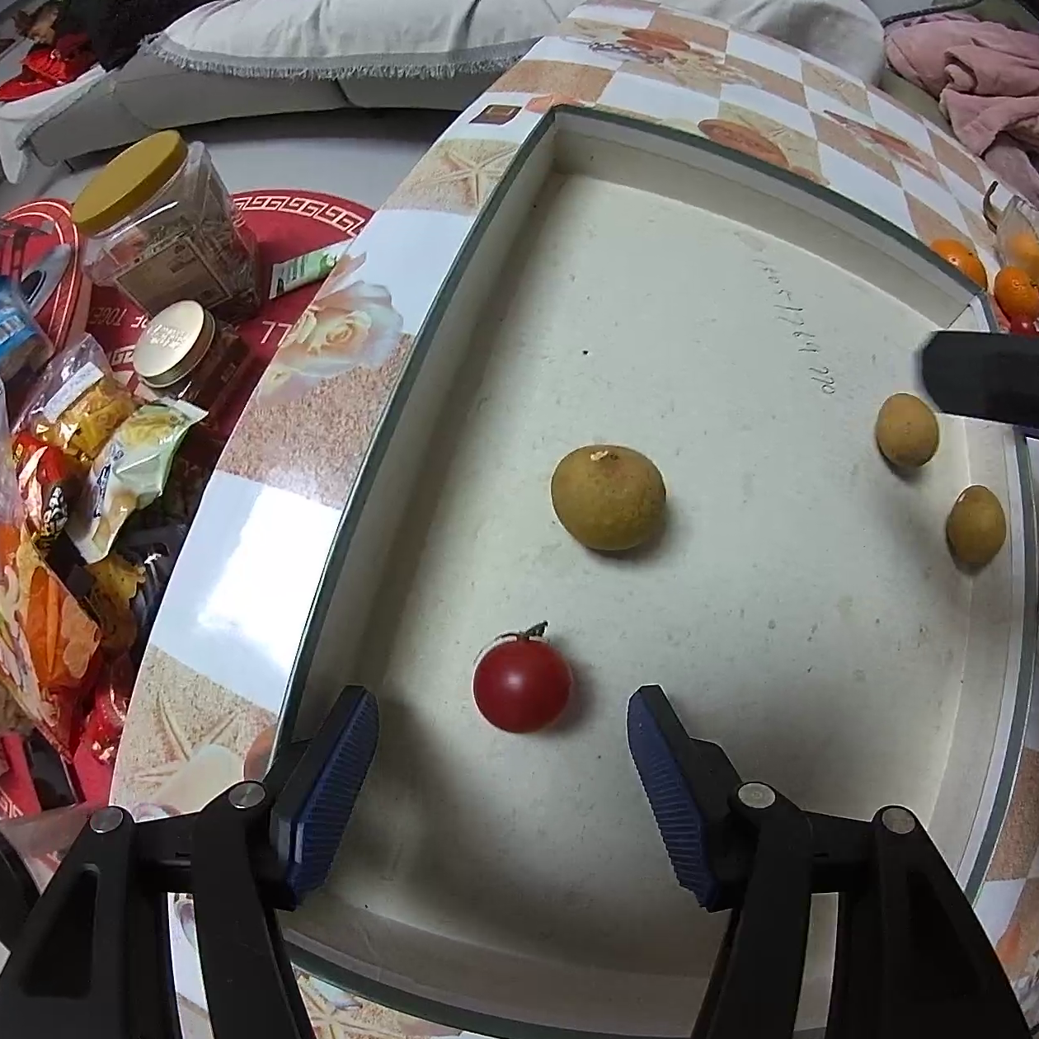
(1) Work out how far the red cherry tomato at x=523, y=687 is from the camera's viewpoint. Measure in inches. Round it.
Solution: 4
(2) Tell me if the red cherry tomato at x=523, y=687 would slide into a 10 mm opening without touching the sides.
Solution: no
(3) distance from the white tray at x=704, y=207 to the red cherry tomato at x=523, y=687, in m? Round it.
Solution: 0.20
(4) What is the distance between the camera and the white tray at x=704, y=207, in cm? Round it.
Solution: 16
